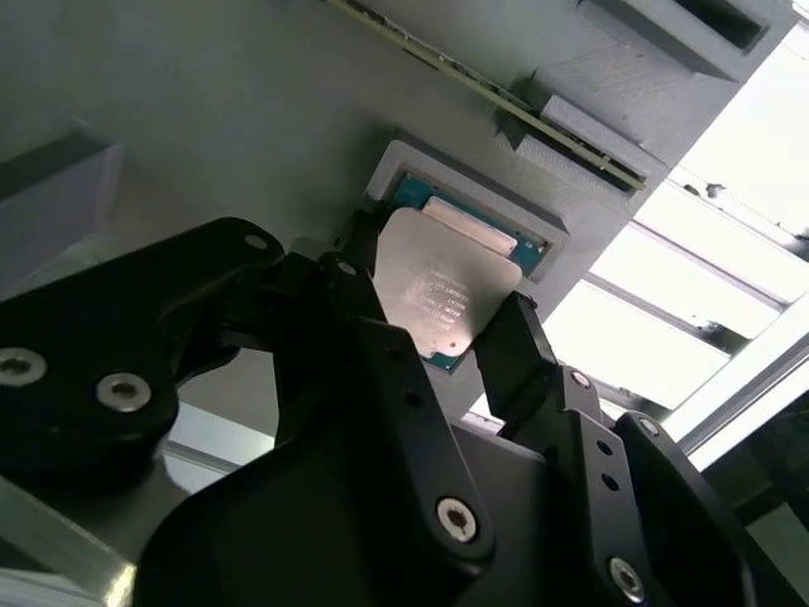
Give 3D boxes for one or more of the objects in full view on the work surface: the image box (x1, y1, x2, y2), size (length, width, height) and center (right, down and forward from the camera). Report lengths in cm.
1. gray plastic block: [503, 81, 670, 212], [5.0, 1.5, 2.9], [5.0, -3.9, 13.1] cm

